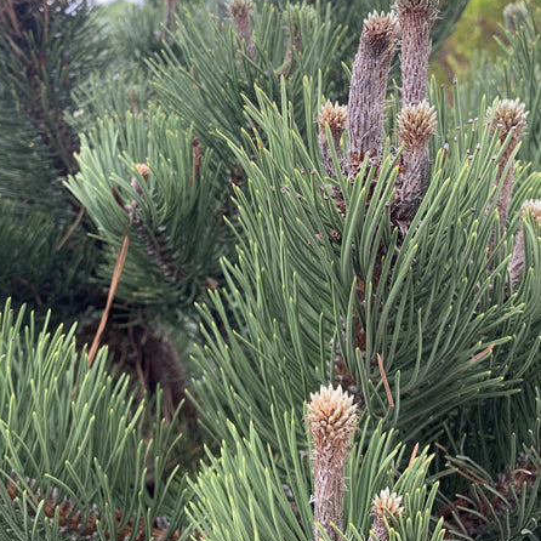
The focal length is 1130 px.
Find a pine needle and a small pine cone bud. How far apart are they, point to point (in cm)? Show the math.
Pine needle: at (386, 382), depth: about 50.1 cm
Small pine cone bud: at (329, 461), depth: about 44.1 cm
Difference in the image plane: about 3.8 cm
Depth difference = 50.1 - 44.1 = 6.0 cm
Distance = sqrt(difference in the image plane^2 + depth difference^2) = sqrt(3.8^2 + 6.0^2) = 7.1 cm
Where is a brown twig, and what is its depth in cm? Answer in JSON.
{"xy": [110, 297], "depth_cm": 61.9}
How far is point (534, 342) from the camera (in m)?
0.542
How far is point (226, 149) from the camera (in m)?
0.669
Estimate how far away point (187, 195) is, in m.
0.656
